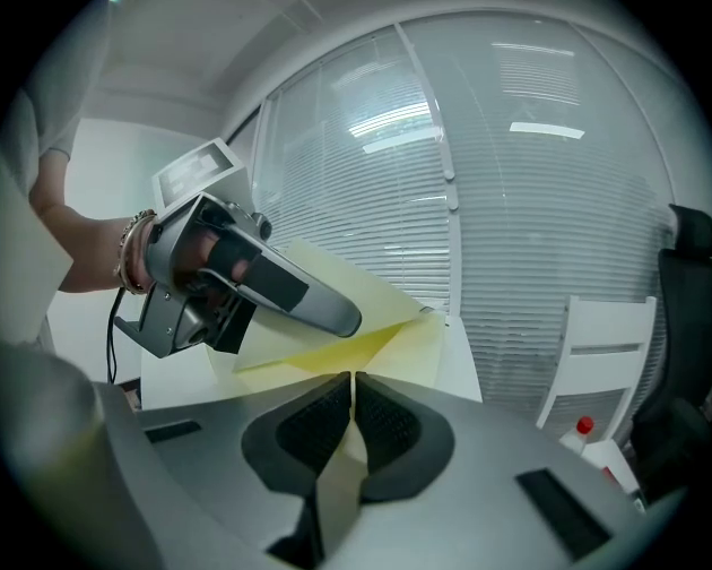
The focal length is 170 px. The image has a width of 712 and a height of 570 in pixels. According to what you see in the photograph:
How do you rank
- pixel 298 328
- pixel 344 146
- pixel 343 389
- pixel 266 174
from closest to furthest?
pixel 343 389
pixel 298 328
pixel 344 146
pixel 266 174

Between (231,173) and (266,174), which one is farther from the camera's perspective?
(266,174)

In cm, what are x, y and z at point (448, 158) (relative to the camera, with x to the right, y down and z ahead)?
(29.2, -40.1, 43.0)

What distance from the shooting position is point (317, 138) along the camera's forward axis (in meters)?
0.68

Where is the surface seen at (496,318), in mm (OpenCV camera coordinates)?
(428, 101, 427)

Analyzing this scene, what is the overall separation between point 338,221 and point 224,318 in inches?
24.30

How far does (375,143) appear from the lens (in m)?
0.55

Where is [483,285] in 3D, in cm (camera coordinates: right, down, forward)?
(38.0, 0.1, 44.1)

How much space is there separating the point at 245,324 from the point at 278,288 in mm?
70

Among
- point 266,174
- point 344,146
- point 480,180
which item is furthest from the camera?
point 266,174

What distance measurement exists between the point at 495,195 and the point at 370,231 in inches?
16.92

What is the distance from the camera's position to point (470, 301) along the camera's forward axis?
1.518 feet

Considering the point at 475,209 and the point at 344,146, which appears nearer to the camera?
the point at 475,209

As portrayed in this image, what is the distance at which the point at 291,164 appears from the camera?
771 millimetres

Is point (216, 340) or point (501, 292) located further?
point (501, 292)

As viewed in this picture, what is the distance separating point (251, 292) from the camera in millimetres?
89

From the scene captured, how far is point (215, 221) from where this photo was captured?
8.3 centimetres

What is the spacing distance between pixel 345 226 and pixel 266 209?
1.881ft

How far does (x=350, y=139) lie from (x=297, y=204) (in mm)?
384

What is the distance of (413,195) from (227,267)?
1.917 feet

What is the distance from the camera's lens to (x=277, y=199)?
2.731 ft

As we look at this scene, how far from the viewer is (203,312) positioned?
0.10 meters

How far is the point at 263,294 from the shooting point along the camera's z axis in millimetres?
91
